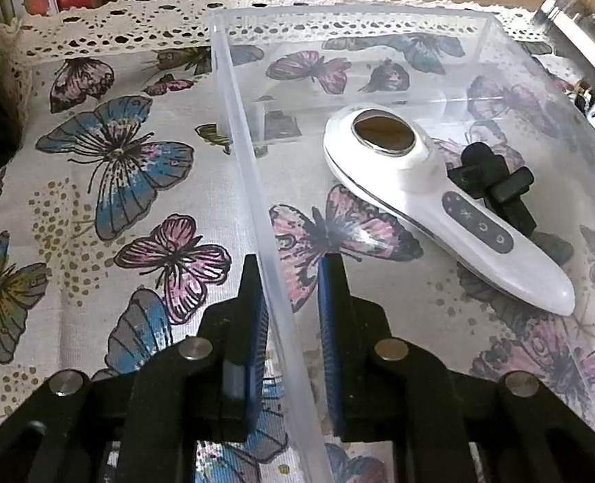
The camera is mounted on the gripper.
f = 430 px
(1) Give a pixel on the butterfly cloth, and its distance along the optical axis in cm.
Solution: (130, 155), 21.6 centimeters
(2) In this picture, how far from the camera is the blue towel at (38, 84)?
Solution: The camera can't see the blue towel from here.
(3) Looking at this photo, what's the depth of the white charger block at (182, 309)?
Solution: I don't see the white charger block anywhere in the frame.
